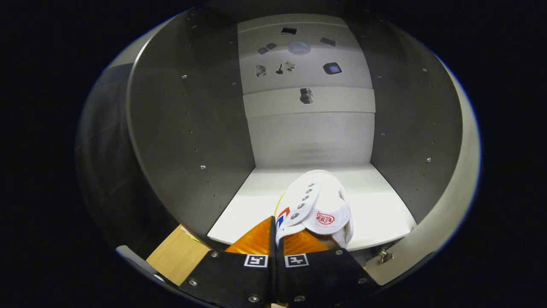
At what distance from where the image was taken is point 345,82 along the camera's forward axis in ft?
0.875

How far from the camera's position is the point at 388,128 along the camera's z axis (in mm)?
229

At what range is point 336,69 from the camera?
10.08 inches

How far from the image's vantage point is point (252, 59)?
28.3cm

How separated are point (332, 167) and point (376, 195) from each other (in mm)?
159

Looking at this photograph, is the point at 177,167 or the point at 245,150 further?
the point at 245,150

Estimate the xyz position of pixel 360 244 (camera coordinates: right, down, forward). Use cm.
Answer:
(11.4, 13.2, 13.1)

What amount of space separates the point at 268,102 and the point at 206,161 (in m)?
0.231

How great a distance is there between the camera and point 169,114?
0.132m

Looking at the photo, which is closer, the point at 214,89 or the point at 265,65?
the point at 214,89

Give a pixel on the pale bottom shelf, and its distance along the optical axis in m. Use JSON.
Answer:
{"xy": [380, 200], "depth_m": 0.200}

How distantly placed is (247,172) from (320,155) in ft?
0.661

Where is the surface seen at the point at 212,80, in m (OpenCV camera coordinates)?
(-0.124, -0.174, 0.207)

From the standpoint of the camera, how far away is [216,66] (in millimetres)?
204

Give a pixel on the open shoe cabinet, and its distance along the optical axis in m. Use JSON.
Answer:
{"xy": [188, 128], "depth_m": 0.171}

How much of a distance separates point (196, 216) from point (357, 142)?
1.309 ft

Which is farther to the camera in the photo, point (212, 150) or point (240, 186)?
point (240, 186)

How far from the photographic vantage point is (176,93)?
0.135 m

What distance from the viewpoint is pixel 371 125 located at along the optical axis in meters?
0.296
